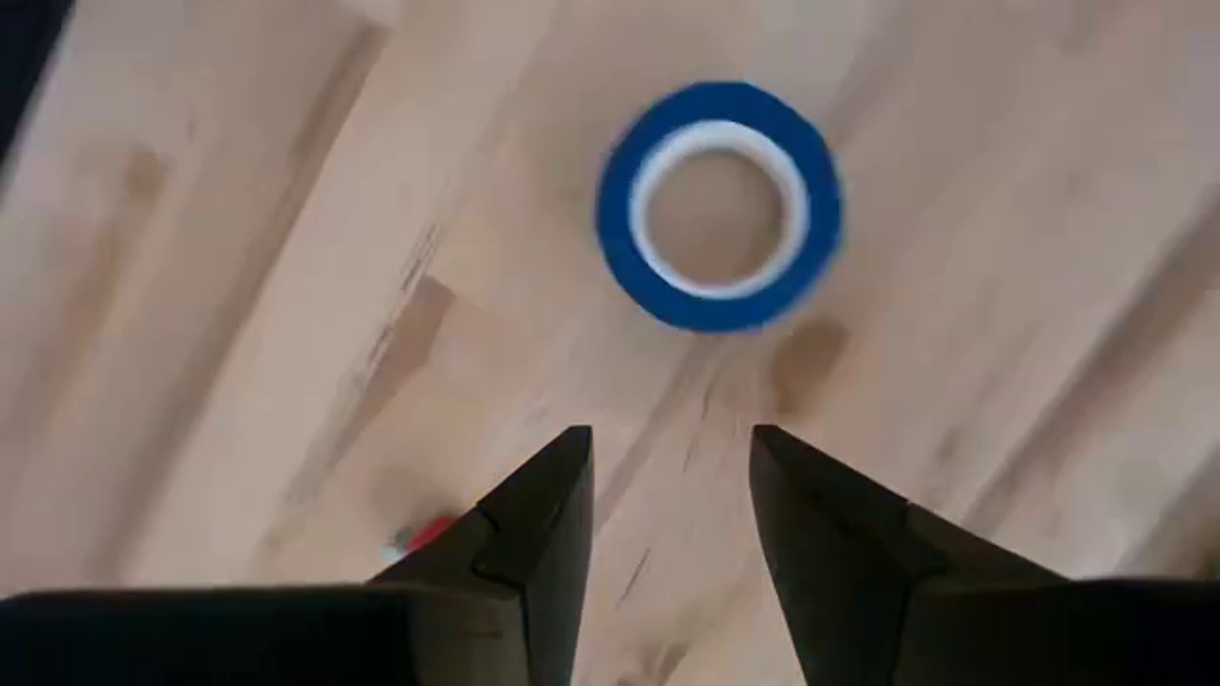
1. Is the width of the blue tape @ (738, 103) above 5 centimetres?
yes
2. What's the range from the camera to the blue tape @ (738, 103) (cm)?
16.3
